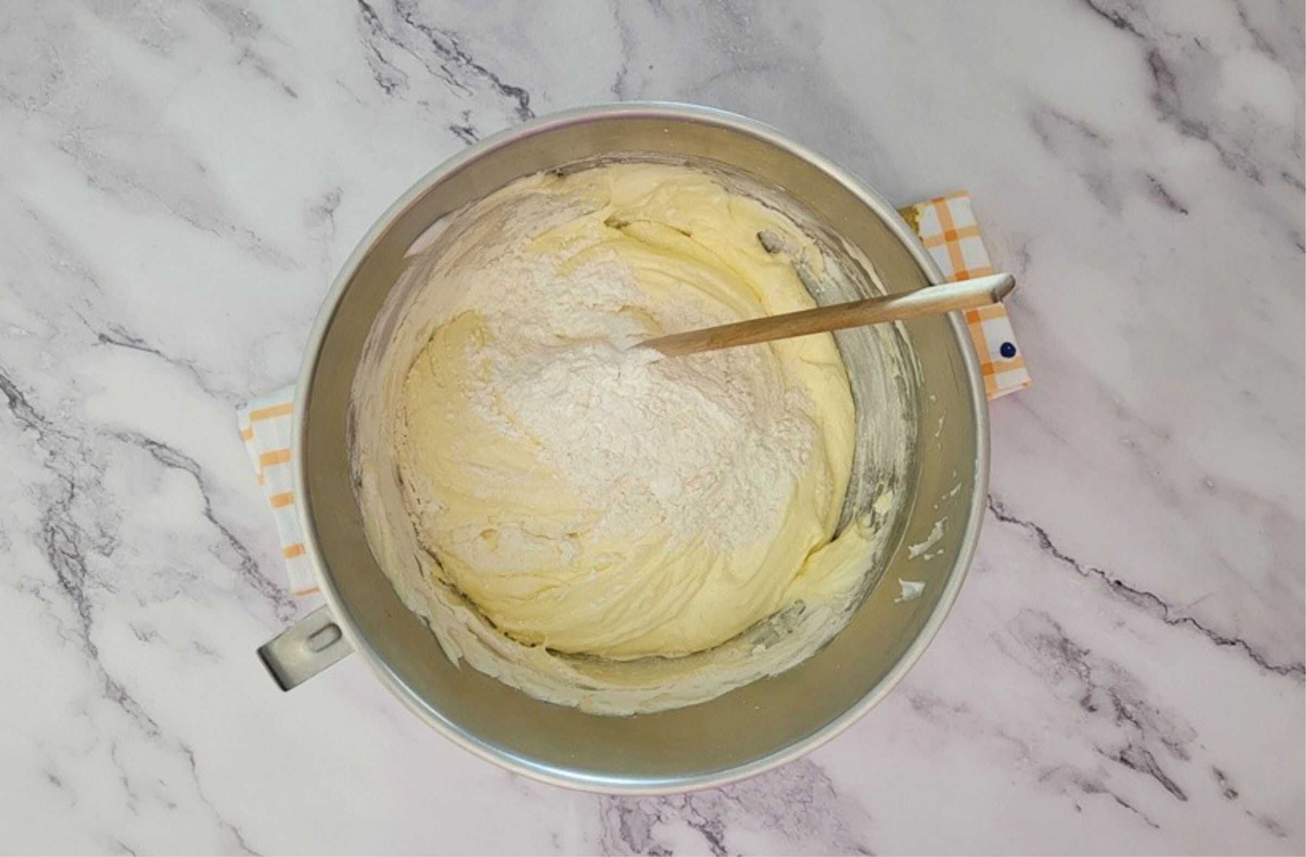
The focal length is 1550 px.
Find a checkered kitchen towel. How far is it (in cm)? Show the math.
Position in the image: (922, 217)
Edges: (263, 478), (987, 269)
Span in pixels = sqrt((987 - 263)**2 + (478 - 269)**2) = 754 px
Actual span ~ 31.4 cm
Depth = focal length * actual span / span in pixels = 1550 * 31.4 / 754 = 64.5 cm
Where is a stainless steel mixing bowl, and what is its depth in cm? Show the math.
Position in the image: (730, 715)
Edges: (260, 652), (971, 349)
Span in pixels = sqrt((971 - 260)**2 + (652 - 349)**2) = 773 px
Actual span ~ 26.9 cm
Depth = focal length * actual span / span in pixels = 1550 * 26.9 / 773 = 53.9 cm
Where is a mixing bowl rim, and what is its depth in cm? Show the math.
Position in the image: (579, 776)
Edges: (589, 108), (689, 787)
Span in pixels = sqrt((689 - 589)**2 + (787 - 108)**2) = 686 px
Actual span ~ 23.0 cm
Depth = focal length * actual span / span in pixels = 1550 * 23.0 / 686 = 52.0 cm
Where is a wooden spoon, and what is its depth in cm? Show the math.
Position in the image: (841, 316)
Edges: (640, 345), (1014, 285)
Span in pixels = sqrt((1014 - 640)**2 + (345 - 285)**2) = 379 px
Actual span ~ 11.8 cm
Depth = focal length * actual span / span in pixels = 1550 * 11.8 / 379 = 48.3 cm
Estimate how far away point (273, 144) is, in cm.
64.7
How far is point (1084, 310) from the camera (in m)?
0.666
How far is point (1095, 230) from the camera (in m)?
0.669
